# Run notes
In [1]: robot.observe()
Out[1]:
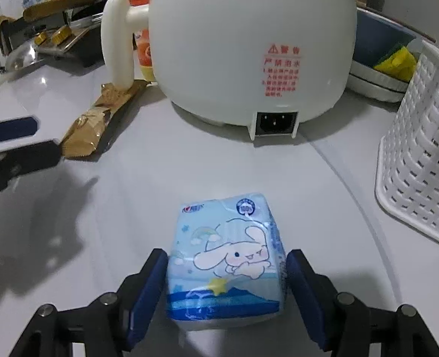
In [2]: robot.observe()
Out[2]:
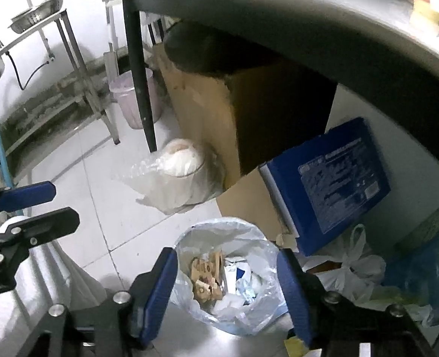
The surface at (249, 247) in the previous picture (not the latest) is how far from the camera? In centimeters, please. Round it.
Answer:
about 11 centimeters
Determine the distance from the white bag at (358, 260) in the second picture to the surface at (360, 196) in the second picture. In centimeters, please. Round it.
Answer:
about 14 centimeters
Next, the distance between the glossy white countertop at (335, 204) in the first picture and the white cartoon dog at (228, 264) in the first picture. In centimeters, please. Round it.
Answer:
about 9 centimeters
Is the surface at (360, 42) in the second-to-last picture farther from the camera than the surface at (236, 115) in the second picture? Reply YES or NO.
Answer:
NO
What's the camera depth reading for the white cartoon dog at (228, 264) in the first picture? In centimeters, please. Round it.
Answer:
about 10 centimeters
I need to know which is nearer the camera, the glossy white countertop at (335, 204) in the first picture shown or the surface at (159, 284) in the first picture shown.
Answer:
the surface at (159, 284) in the first picture shown
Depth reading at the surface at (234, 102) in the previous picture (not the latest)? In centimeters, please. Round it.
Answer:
about 15 centimeters
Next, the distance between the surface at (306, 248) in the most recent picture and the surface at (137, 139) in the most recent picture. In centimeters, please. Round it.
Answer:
about 99 centimeters
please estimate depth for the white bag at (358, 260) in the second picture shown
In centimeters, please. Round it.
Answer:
about 41 centimeters
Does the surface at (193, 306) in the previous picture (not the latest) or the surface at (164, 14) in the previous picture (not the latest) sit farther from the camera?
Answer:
the surface at (164, 14) in the previous picture (not the latest)
